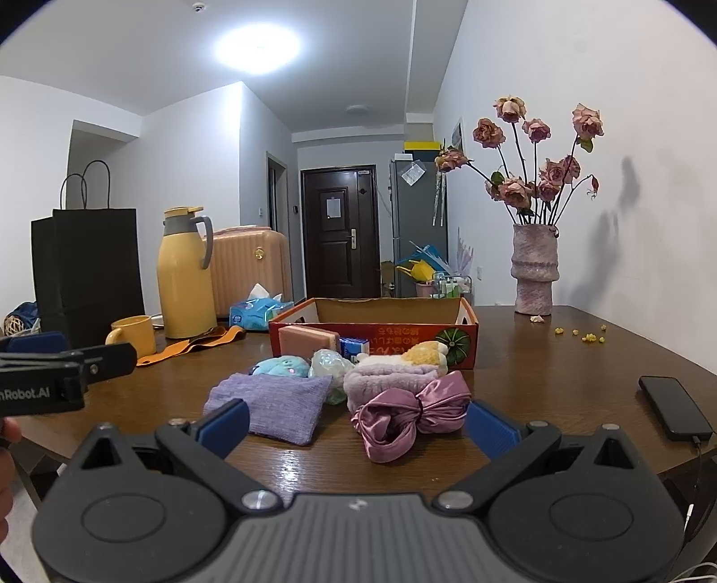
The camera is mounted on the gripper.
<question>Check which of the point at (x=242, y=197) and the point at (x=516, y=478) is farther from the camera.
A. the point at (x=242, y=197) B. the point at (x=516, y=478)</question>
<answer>A. the point at (x=242, y=197)</answer>
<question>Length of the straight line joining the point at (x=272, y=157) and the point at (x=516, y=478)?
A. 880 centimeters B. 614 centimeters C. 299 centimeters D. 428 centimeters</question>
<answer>D. 428 centimeters</answer>
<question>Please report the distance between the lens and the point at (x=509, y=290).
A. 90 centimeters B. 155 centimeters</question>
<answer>B. 155 centimeters</answer>
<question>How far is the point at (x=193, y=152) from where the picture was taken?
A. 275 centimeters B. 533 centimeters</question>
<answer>A. 275 centimeters</answer>
